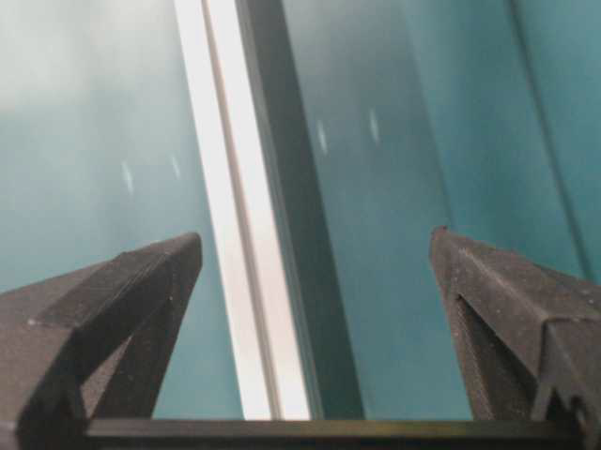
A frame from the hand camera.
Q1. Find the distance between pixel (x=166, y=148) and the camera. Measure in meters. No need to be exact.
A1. Approximately 0.36m

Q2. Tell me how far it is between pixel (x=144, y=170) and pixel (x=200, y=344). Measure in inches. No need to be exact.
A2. Approximately 4in

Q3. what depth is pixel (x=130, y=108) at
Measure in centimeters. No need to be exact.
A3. Approximately 36cm

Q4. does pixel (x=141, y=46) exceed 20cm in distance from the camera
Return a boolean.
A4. True

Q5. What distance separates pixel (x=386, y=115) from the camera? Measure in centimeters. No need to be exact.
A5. Approximately 34cm

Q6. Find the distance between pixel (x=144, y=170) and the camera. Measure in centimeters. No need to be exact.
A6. Approximately 35cm

